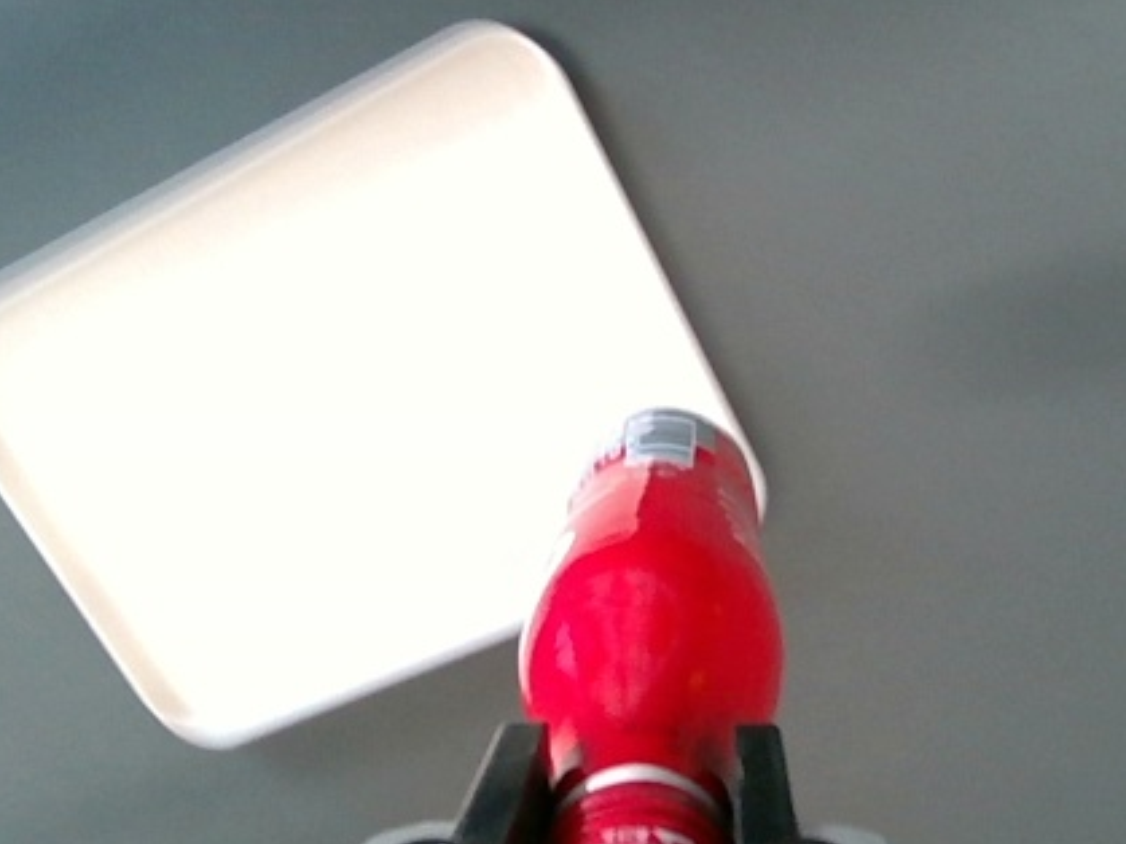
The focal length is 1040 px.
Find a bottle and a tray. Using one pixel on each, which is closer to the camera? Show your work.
Bottle: at (648, 641), depth ~ 16.0 cm
Tray: at (63, 479), depth ~ 54.5 cm
Compare the depths: 16.0 < 54.5
Answer: bottle
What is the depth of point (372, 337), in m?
0.504
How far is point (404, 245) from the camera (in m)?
0.489
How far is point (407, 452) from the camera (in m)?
0.521
